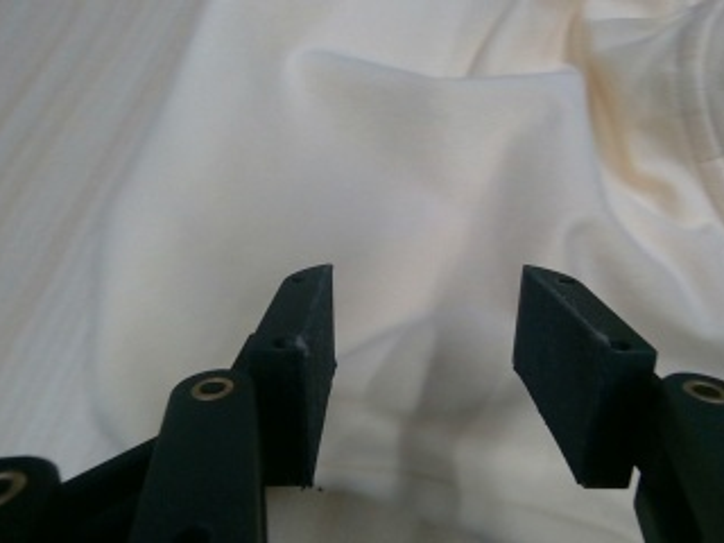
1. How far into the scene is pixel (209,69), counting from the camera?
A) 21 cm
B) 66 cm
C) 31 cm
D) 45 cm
A
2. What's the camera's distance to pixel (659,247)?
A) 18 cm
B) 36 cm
A
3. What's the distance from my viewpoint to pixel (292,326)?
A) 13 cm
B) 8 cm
B
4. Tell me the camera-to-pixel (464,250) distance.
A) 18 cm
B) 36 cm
A
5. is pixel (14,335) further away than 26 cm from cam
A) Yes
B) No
B
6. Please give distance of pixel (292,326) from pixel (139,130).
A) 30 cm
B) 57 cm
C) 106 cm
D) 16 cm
D
